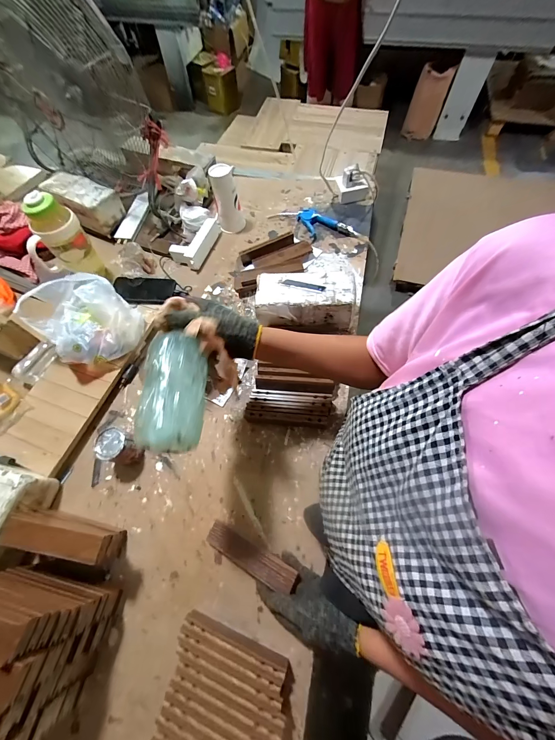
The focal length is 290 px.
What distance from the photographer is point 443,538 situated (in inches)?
8.18

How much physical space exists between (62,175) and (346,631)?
1.36 meters

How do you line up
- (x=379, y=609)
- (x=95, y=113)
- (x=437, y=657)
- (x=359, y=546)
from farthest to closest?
(x=95, y=113) → (x=359, y=546) → (x=379, y=609) → (x=437, y=657)

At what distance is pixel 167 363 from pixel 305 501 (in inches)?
14.53

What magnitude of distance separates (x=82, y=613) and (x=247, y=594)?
0.812ft

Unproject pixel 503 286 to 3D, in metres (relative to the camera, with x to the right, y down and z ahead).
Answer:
(0.168, -0.062, 0.212)

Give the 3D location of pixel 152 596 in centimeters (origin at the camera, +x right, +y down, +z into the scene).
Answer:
(-21.9, 39.7, 50.2)

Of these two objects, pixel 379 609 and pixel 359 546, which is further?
pixel 359 546

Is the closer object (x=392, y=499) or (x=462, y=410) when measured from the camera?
(x=462, y=410)

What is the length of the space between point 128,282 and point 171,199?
0.39 meters

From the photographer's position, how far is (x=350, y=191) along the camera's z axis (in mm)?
925

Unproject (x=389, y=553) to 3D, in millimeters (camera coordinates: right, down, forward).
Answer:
(101, 164, 257)

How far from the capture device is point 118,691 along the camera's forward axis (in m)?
0.45

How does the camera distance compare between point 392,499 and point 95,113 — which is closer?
point 392,499

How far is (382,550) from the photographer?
26.2 centimetres

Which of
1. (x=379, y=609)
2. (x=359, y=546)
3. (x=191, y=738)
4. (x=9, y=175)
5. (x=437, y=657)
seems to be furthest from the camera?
(x=9, y=175)

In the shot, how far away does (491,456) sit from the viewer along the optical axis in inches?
7.48

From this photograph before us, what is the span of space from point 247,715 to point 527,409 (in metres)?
0.55

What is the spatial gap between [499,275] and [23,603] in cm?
64.9

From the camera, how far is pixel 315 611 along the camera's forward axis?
0.42 m

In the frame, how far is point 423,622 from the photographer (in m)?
0.22

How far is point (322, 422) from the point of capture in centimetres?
58.9

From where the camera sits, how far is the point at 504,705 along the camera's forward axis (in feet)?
0.58
